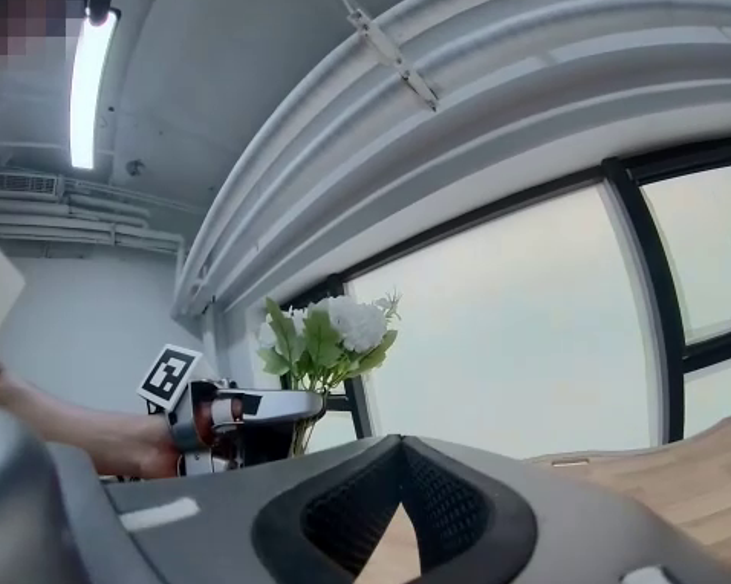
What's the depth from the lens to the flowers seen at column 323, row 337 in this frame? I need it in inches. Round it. 9
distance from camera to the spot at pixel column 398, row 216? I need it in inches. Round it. 41
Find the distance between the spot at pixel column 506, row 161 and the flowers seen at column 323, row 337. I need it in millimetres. 937
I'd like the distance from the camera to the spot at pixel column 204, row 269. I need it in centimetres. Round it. 176
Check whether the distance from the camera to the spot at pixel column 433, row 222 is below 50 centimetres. no
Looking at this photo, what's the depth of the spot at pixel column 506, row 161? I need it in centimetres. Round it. 73
